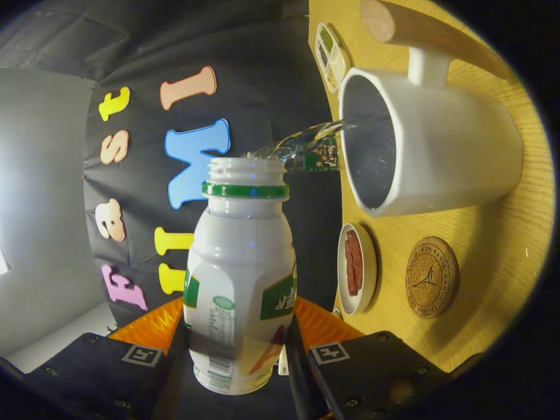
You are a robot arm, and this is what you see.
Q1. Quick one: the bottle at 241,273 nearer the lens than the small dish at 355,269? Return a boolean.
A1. True

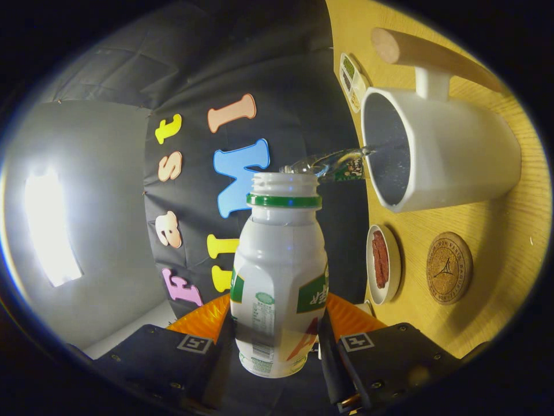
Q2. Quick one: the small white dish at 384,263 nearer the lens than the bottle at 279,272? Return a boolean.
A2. False

